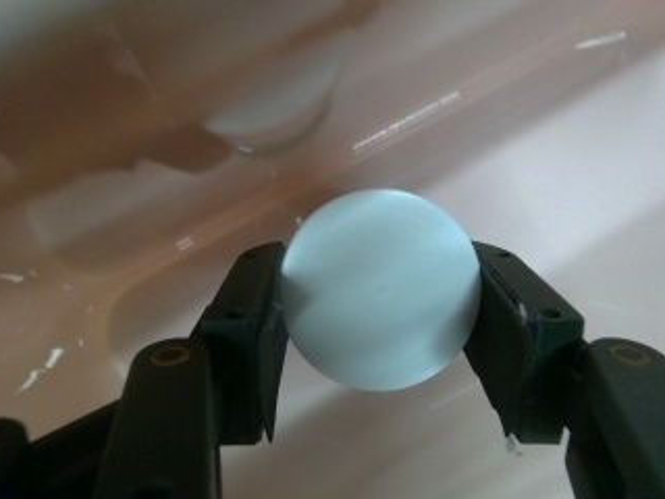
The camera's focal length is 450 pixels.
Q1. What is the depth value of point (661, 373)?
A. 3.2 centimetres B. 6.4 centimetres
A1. B. 6.4 centimetres

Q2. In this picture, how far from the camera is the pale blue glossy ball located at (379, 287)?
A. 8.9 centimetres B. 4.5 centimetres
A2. A. 8.9 centimetres

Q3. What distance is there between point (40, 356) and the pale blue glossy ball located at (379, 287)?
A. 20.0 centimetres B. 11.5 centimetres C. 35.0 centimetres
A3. B. 11.5 centimetres

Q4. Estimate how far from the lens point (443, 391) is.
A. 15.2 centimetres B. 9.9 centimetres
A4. A. 15.2 centimetres

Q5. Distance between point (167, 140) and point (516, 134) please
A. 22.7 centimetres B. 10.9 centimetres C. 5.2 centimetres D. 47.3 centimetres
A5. B. 10.9 centimetres

